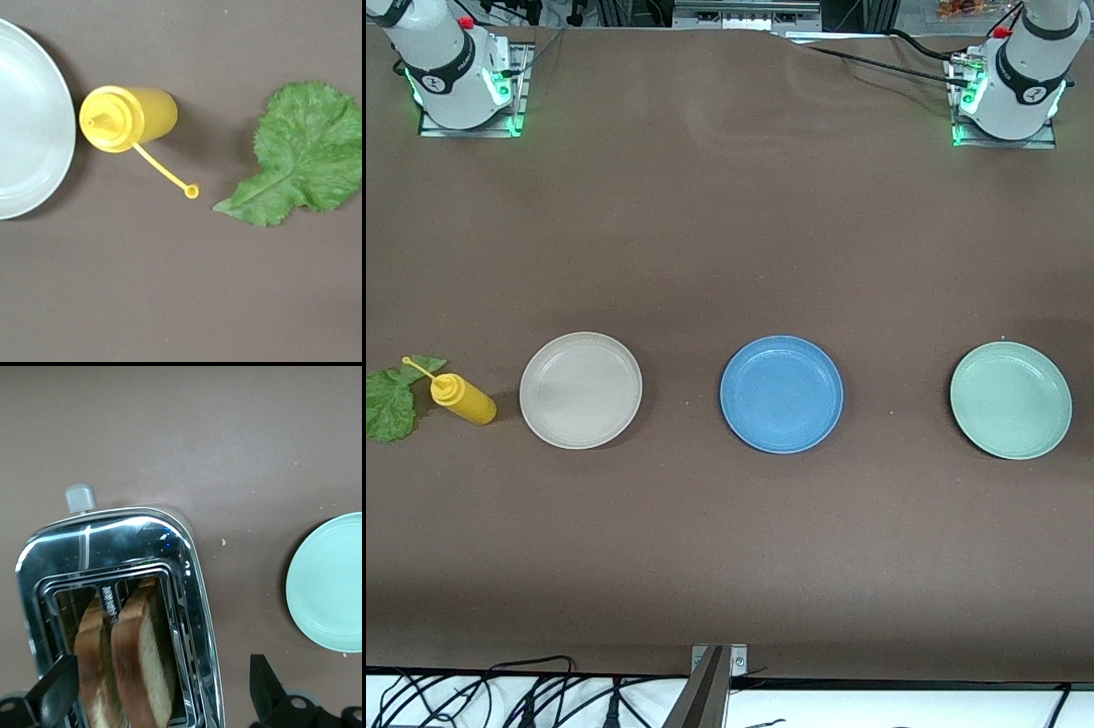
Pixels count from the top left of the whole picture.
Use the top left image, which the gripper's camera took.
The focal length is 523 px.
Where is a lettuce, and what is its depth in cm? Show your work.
Location: (308, 155)
Edge pixels: (272, 224), (340, 91)
Span in pixels = sqrt((340 - 272)^2 + (224 - 91)^2) = 149 px
Physical span ≈ 14.4 cm
Distance = focal length * physical span / span in pixels = 523 * 14.4 / 149 = 50.5 cm
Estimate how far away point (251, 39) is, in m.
0.485
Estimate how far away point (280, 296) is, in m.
0.554
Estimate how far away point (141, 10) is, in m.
0.485
